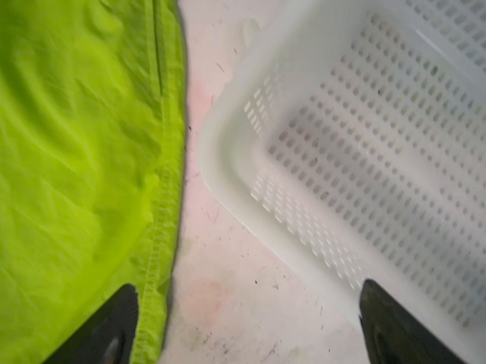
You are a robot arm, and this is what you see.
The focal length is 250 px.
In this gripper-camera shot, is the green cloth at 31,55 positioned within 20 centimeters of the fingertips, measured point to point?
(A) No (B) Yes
A
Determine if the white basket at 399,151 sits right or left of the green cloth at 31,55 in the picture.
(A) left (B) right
B
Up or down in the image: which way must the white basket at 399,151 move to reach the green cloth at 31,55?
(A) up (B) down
A
